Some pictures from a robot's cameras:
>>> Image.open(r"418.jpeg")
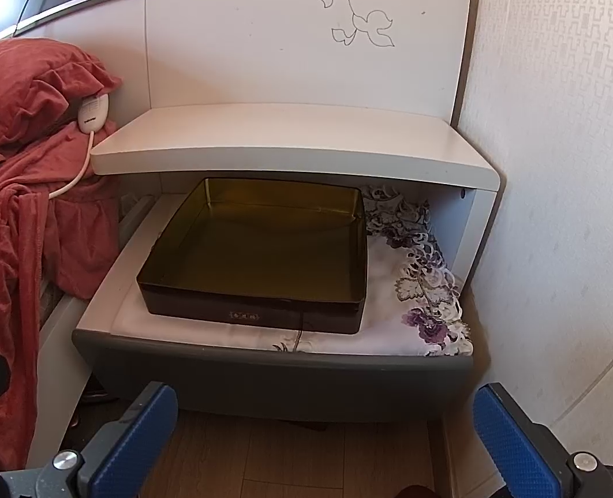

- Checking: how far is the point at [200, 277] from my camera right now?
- 567 millimetres
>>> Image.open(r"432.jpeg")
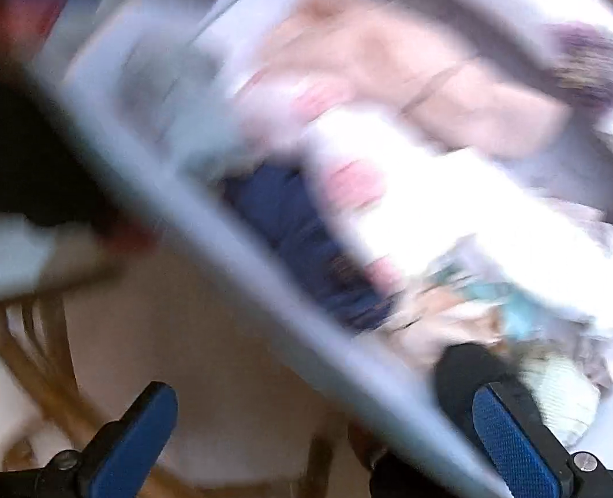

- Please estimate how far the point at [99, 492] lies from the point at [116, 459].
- 9 millimetres
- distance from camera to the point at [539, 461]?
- 61 millimetres
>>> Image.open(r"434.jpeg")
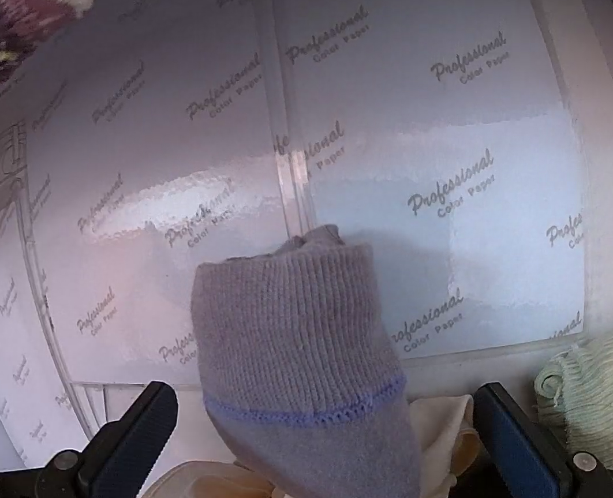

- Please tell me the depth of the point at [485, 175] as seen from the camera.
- 102 millimetres
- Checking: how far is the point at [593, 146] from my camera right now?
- 94 millimetres
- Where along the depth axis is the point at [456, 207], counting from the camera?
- 105 millimetres
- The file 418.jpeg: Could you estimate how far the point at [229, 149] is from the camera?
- 507 millimetres
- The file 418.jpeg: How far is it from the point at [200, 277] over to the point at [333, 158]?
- 240 millimetres
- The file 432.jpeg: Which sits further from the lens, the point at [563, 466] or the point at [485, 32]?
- the point at [485, 32]
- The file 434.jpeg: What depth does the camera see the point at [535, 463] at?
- 61 millimetres
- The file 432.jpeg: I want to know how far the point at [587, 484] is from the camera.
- 51 millimetres
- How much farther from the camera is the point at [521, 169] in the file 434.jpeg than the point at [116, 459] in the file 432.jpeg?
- 35 millimetres
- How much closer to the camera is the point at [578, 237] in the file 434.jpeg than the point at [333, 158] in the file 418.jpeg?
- 412 millimetres
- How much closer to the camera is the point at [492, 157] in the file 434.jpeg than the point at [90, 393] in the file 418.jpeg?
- 455 millimetres
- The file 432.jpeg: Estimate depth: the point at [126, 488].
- 66 millimetres
